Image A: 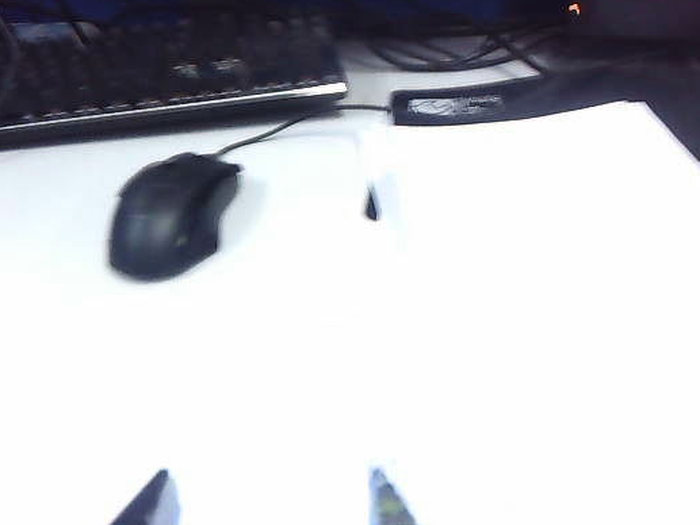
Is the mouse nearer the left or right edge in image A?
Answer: Left.
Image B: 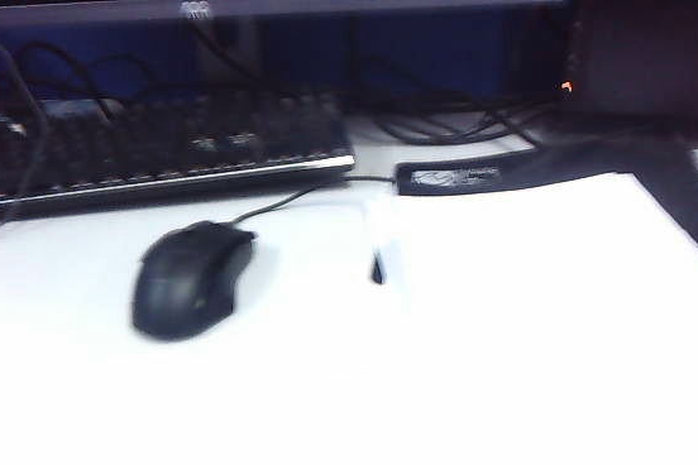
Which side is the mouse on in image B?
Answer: Left.
